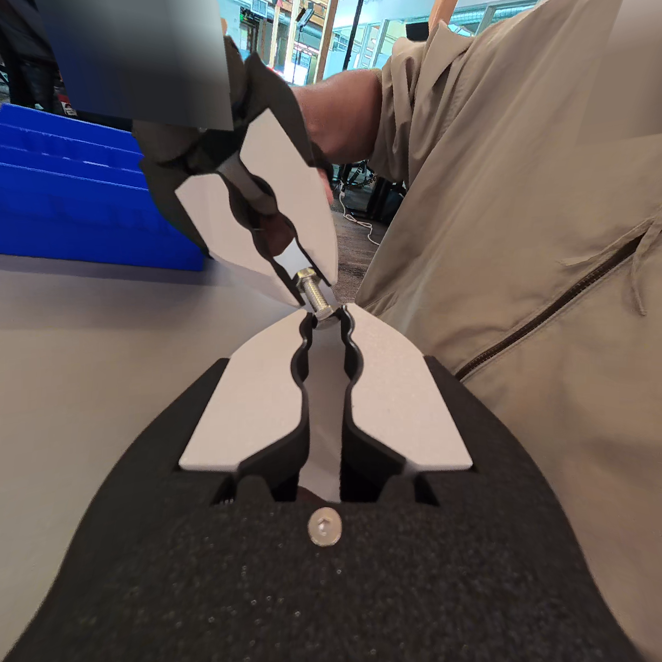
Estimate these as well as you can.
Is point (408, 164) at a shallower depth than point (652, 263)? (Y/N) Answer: N
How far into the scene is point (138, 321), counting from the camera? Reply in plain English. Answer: 289mm from the camera.
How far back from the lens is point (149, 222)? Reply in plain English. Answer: Its depth is about 318mm.
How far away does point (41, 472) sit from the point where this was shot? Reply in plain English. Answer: I'd say 178mm.
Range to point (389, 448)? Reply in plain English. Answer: It's about 66mm away.
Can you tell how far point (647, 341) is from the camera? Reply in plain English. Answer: Depth: 191mm.
